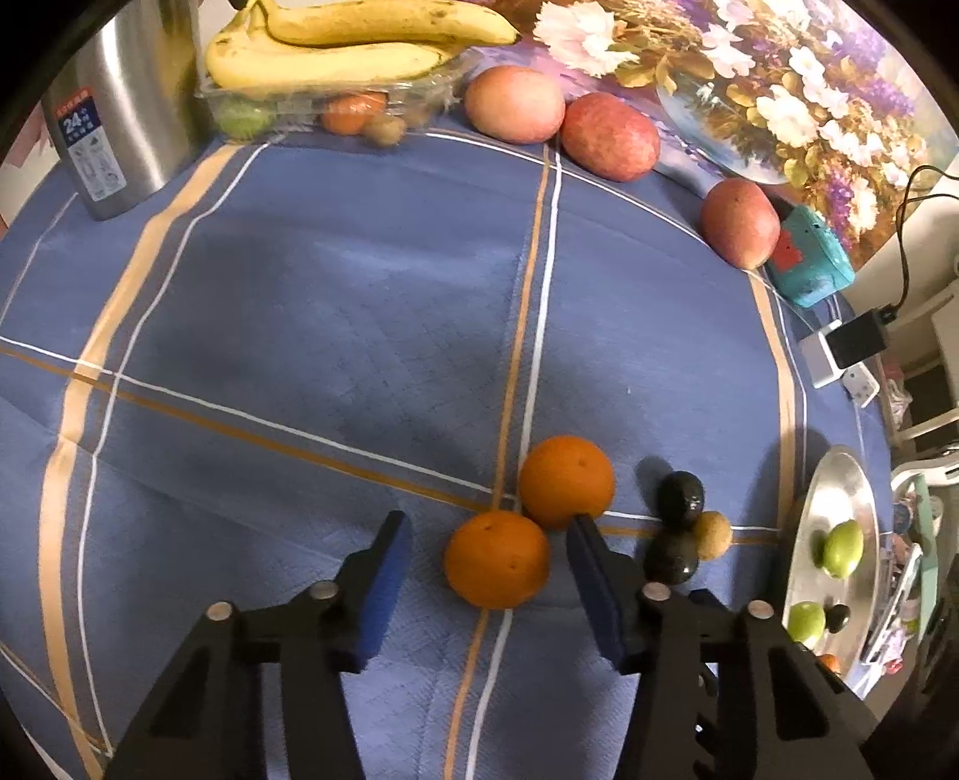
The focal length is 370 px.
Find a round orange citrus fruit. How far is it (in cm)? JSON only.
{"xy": [497, 556], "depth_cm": 10.9}
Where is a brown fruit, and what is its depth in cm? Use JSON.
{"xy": [737, 218], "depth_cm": 20.3}
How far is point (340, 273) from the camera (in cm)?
15.2
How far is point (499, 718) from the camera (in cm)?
11.8
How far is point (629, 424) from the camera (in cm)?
17.0
